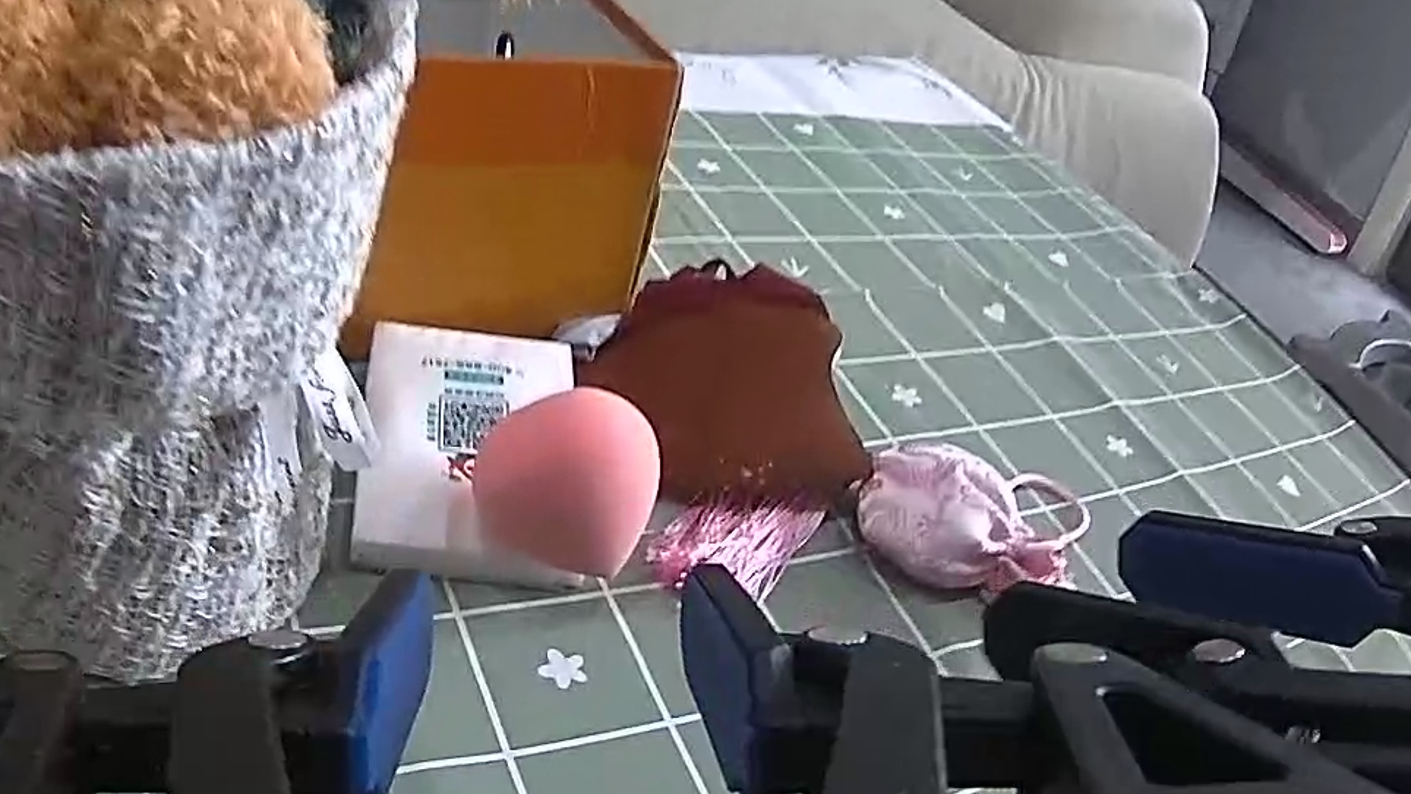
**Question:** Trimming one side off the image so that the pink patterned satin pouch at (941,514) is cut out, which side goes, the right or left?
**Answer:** right

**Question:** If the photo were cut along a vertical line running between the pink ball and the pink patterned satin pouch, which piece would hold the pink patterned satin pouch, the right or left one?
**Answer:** right

